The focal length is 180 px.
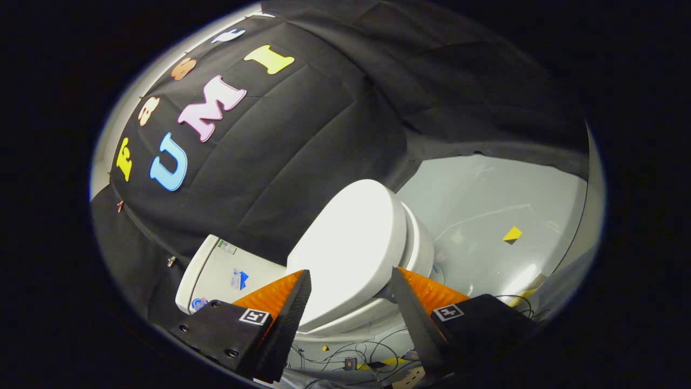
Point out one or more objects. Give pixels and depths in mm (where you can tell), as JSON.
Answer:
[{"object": "floor", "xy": [486, 205], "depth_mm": 415}, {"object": "closed toilet lid", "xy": [350, 243]}]

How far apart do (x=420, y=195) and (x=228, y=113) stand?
0.944m

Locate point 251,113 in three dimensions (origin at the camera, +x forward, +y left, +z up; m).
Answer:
(0.583, 0.428, 0.437)

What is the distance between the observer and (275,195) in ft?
2.445

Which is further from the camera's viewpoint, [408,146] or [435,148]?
[408,146]

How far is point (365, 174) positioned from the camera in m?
0.830

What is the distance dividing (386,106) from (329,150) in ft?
1.262

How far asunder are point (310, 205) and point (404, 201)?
42.8cm

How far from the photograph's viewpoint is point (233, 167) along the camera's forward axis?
25.41 inches

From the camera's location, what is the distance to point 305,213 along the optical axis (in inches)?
32.24

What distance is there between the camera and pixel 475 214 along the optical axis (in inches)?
17.01

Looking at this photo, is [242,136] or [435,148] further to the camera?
[435,148]

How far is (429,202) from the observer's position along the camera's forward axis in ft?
2.048

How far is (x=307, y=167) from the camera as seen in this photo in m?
0.743

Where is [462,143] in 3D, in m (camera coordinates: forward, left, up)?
(0.626, -0.492, 0.296)

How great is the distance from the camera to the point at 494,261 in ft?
0.975

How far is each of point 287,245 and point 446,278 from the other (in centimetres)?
75.0

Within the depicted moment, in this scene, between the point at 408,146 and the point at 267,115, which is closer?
the point at 267,115
